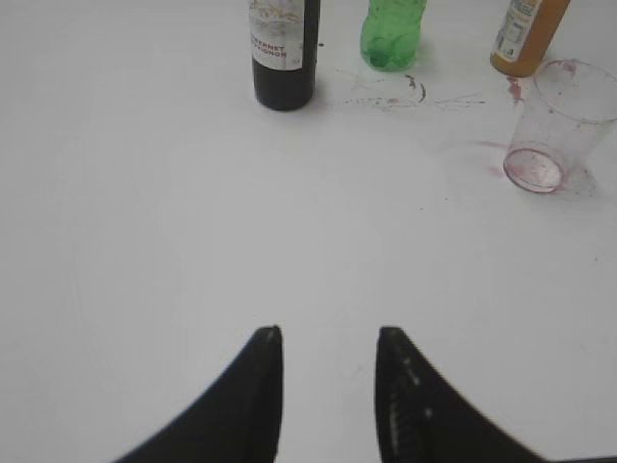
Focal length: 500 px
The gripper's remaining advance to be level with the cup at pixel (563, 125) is 30.7 cm.
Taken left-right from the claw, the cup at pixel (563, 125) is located 18.9 cm right.
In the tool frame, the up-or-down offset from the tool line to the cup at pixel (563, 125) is 1.1 cm up.
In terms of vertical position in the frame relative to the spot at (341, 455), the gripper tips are further up.
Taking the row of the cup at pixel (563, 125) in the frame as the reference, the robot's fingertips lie below it.
